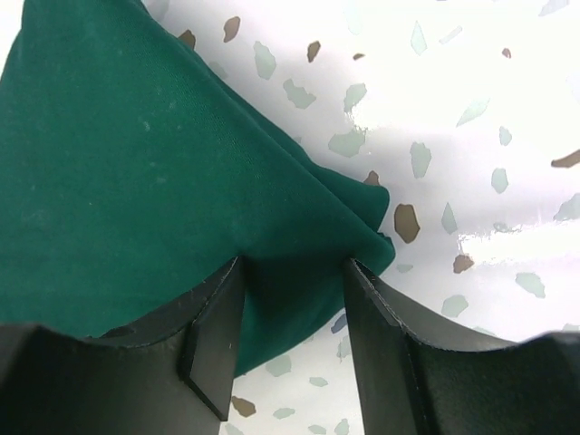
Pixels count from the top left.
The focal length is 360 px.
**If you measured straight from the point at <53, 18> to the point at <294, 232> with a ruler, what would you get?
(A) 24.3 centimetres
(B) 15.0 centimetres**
(B) 15.0 centimetres

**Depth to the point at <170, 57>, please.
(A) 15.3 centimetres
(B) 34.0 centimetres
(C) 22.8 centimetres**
(A) 15.3 centimetres

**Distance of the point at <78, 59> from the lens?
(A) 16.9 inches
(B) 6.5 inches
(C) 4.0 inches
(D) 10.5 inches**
(B) 6.5 inches

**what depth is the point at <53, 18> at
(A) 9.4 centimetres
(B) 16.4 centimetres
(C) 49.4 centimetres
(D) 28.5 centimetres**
(B) 16.4 centimetres

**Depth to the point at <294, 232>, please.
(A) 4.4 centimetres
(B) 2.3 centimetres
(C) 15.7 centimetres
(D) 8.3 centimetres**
(C) 15.7 centimetres

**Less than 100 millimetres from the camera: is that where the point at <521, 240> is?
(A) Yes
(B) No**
(B) No

